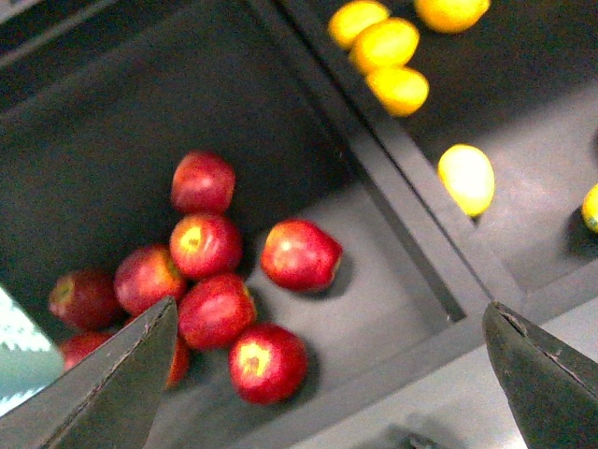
[request] Quick one: depth of the dark divider wall at (411, 178)? [millimetres]
[reply] 365 millimetres.
[request] distance the surface at (334, 241) and the dark divider wall at (411, 178)
[millimetres]
[reply] 100 millimetres.
[request] How far off is the pale yellow lemon at (466, 178) from whoever took this picture? [millimetres]
[reply] 375 millimetres.
[request] What's the z-distance of the surface at (71, 302) from the camera? [millimetres]
[reply] 404 millimetres.
[request] Would you say the surface at (334, 241) or the surface at (506, 107) is farther from the camera?
[reply] The surface at (506, 107).
[request] Depth order question: does the surface at (476, 287) come after the surface at (327, 250) going away from the camera? Yes or no?
[reply] No.
